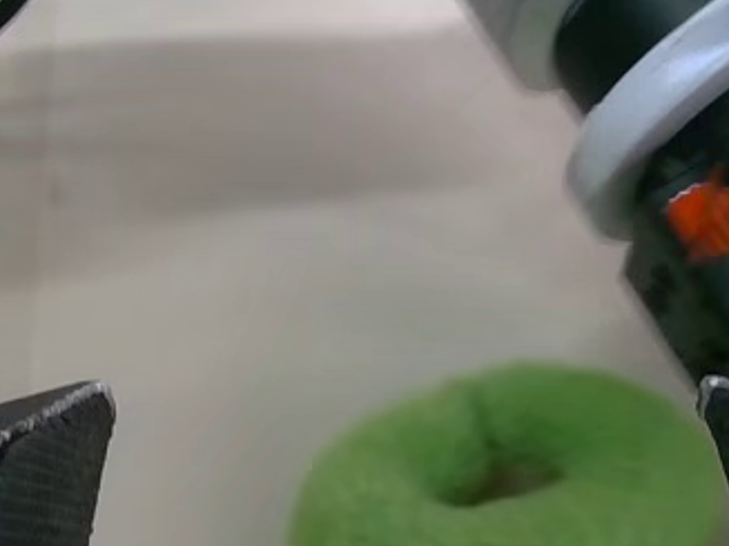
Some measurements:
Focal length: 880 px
How do the spot at pixel [625, 199] and the spot at pixel [27, 473] compare, which is closer to the camera?
=> the spot at pixel [27, 473]
how far past the spot at pixel [665, 128] is the spot at pixel [168, 157], depth-wise
Measure in millimetres.
=> Estimated 76 mm.
Work out how far the spot at pixel [580, 30] is from the camera's viewpoint. Measure in millimetres.
=> Estimated at 173 mm.
Could you figure out which of the spot at pixel [395, 446] and the spot at pixel [402, 188] is farther away?
=> I think the spot at pixel [402, 188].
